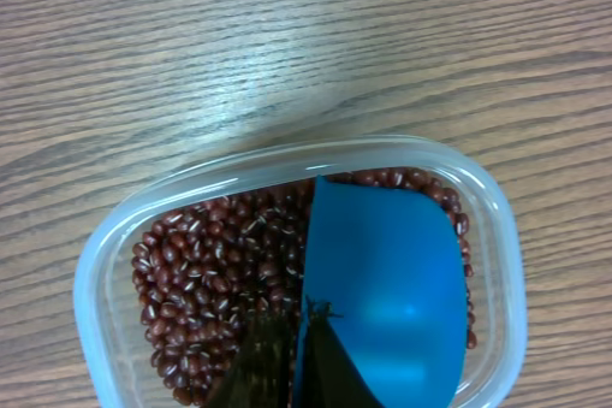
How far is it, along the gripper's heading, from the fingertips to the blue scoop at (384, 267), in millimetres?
27 mm along the approach axis.
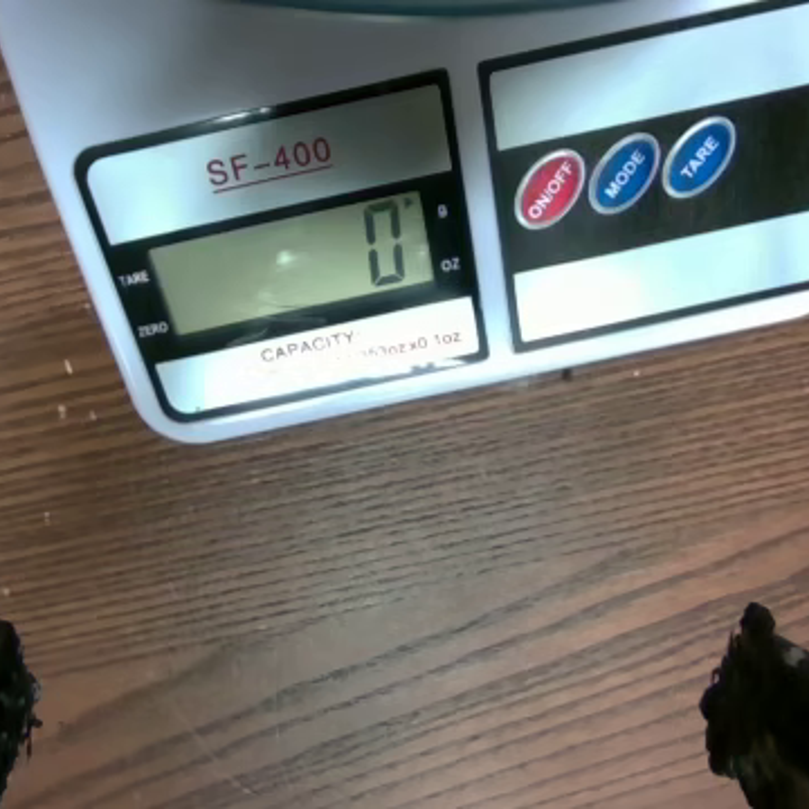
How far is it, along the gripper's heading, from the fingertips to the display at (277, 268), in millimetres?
67 mm along the approach axis.
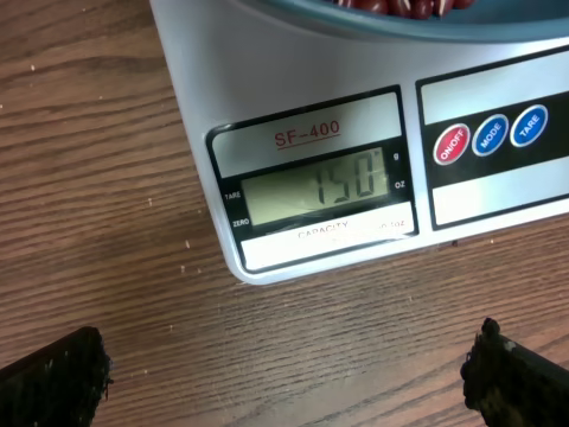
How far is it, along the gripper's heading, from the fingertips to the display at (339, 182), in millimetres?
60 mm along the approach axis.
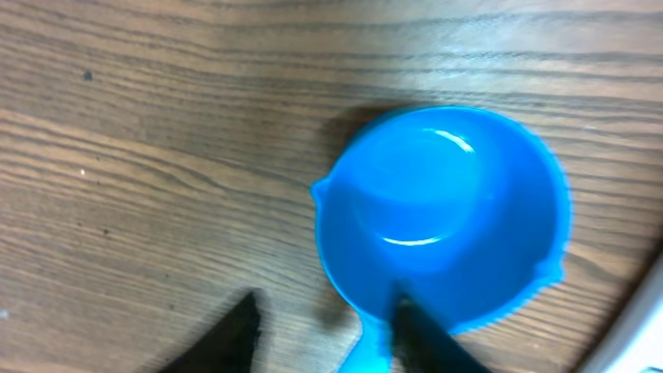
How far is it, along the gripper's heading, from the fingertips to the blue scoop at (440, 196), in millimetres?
60 mm along the approach axis.
